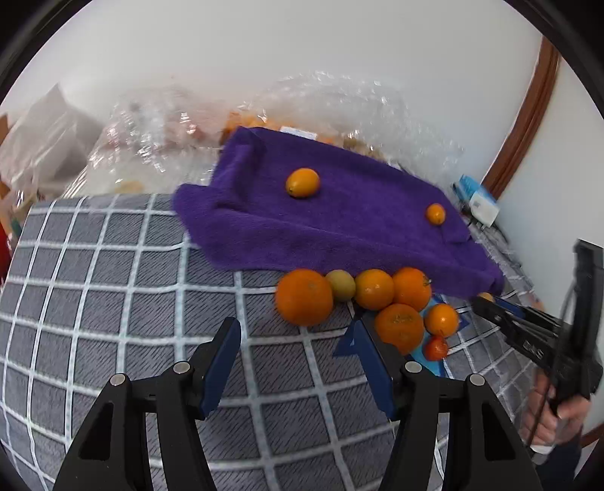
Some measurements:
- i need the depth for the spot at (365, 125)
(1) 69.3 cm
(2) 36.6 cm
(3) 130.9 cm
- 2
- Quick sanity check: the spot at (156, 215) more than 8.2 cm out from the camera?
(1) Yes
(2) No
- 1
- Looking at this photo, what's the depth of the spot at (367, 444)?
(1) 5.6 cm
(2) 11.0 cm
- 2
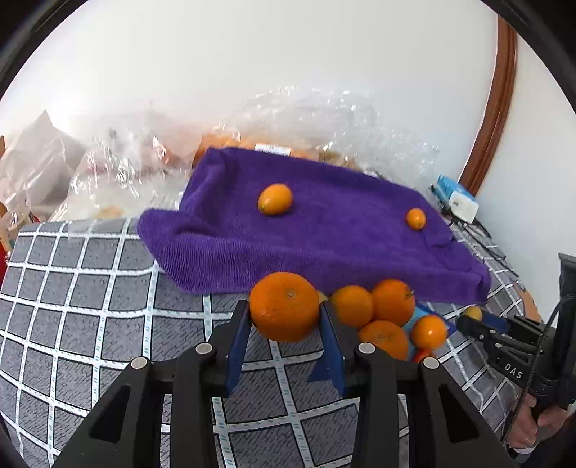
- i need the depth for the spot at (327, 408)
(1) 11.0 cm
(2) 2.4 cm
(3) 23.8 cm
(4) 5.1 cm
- 1
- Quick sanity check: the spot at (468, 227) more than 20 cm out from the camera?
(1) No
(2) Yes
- 2
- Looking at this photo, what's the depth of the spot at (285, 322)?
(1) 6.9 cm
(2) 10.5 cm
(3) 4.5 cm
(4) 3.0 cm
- 2
